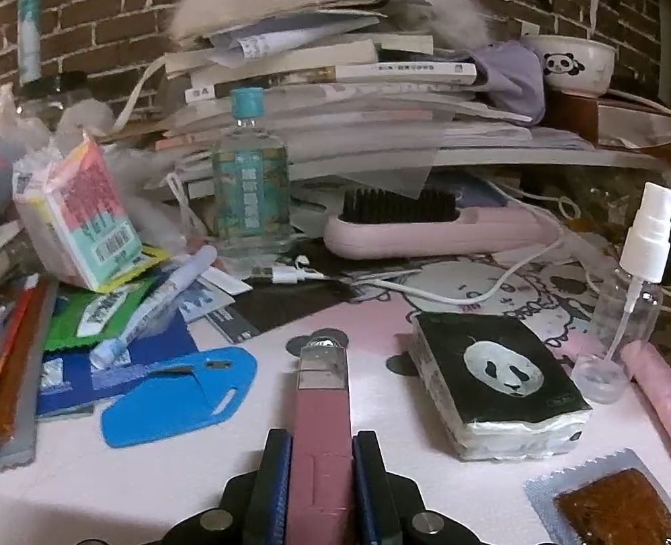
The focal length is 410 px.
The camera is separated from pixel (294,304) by 9 inches.
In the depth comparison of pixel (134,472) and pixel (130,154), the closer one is pixel (134,472).
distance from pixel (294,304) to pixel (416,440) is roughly 4 inches
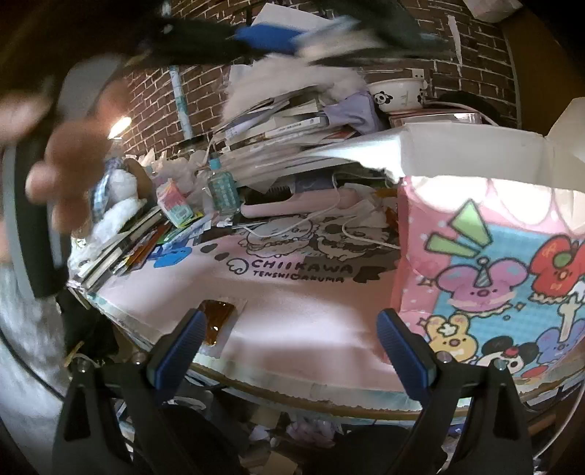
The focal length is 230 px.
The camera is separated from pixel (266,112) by 16 inches.
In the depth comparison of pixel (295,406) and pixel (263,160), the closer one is pixel (295,406).
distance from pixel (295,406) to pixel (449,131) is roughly 10 inches
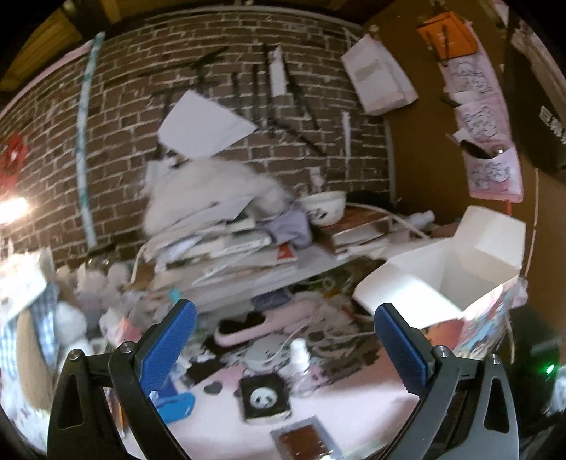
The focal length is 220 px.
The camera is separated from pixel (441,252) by 12 inches.
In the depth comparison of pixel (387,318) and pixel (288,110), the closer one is pixel (387,318).
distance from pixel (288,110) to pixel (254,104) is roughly 5 inches
